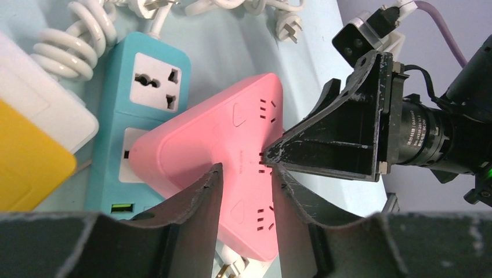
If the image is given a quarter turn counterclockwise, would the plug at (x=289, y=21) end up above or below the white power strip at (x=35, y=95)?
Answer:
Above
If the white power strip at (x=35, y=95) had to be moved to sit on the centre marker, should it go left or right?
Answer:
Right
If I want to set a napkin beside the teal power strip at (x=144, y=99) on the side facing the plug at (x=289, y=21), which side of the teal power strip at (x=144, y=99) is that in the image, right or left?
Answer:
Right
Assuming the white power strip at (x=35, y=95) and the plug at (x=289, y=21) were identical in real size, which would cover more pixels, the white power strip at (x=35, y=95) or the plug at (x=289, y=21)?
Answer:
The white power strip
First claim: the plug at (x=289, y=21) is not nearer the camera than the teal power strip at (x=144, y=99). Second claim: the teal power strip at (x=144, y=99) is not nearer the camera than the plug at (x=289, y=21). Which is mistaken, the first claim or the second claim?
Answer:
The second claim
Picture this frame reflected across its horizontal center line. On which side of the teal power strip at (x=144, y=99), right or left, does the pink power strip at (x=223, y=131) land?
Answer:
Right
